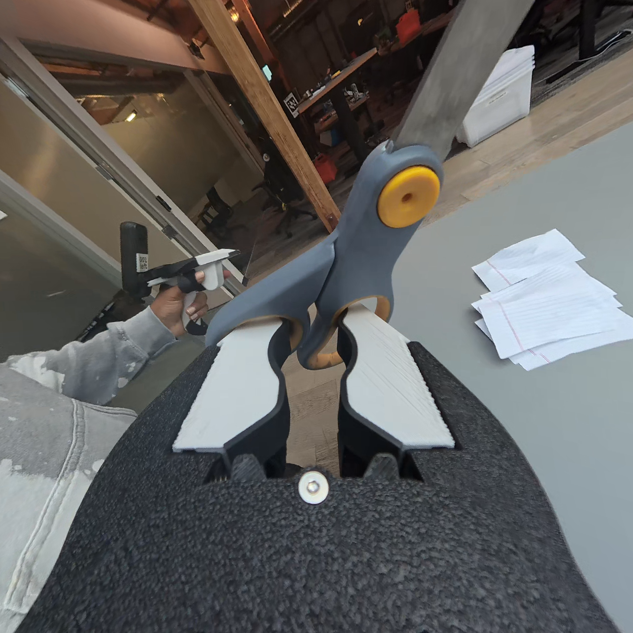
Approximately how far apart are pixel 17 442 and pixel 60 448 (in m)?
0.033

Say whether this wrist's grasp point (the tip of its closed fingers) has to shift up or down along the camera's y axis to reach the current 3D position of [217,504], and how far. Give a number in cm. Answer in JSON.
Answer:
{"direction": "down", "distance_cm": 4.9}

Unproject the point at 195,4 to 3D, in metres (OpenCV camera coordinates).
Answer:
(-0.773, -2.002, 1.704)

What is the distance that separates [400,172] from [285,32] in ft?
22.476

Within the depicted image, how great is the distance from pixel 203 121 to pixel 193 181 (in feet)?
6.588

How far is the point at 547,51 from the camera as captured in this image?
277.6 centimetres

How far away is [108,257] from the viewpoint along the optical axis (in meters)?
1.745

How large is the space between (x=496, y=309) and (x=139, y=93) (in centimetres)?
448.5

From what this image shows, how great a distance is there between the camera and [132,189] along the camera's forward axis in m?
2.340

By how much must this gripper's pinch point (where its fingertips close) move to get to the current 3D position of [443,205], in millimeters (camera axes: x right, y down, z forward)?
(956, -825, 1851)

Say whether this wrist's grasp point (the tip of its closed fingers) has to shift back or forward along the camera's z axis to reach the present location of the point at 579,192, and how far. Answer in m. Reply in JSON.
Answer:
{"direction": "forward", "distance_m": 0.319}

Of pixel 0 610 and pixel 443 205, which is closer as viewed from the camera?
pixel 0 610

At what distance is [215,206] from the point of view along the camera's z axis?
3.736 m

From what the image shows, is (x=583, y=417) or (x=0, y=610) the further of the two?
(x=583, y=417)

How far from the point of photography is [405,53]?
14.868ft

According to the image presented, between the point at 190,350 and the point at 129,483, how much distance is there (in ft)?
9.697

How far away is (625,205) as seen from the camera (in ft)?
1.338

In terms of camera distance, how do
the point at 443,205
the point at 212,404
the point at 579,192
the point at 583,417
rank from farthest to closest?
the point at 443,205 > the point at 579,192 > the point at 583,417 > the point at 212,404

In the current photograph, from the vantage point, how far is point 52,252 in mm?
1578

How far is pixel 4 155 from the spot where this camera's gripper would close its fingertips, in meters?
3.312

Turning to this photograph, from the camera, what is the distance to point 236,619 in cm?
3.7

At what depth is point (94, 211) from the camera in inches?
93.61

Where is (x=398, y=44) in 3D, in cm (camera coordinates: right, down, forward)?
(138.6, -460.3, 449.2)

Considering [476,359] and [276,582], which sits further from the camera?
[476,359]

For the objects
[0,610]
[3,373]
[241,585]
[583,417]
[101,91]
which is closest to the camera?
[241,585]

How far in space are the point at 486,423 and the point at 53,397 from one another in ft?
1.390

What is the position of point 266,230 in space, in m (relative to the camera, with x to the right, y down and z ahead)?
(-0.794, -1.371, 4.224)
